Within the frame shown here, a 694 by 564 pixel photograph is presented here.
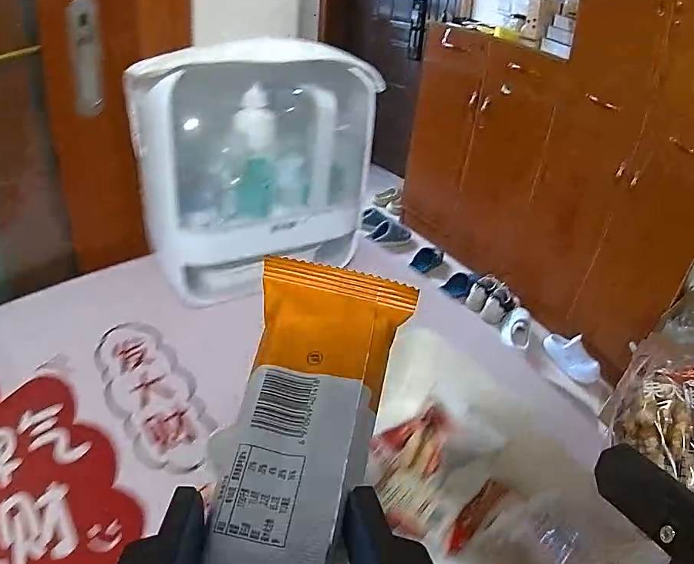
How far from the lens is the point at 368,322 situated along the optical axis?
14.2 centimetres

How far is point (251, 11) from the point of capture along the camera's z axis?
568mm

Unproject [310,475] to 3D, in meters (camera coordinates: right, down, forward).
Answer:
(-0.008, 0.046, 0.107)

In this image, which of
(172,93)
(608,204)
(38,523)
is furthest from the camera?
(608,204)

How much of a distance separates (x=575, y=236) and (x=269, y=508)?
1877mm

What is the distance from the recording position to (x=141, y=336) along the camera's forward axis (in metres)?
0.505

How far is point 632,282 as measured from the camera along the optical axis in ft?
5.098

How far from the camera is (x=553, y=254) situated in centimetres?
182.0

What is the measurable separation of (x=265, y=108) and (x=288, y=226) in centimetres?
14.2

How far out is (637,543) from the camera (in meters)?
0.292

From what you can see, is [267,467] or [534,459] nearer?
[267,467]

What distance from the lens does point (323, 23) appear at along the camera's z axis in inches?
113.18

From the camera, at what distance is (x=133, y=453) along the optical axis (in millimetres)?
378

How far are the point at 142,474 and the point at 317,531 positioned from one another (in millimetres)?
334

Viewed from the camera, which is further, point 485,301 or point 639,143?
point 485,301

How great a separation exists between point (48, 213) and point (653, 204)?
173.5cm

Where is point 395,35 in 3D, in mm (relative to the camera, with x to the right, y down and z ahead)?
(356, -1569, 2707)
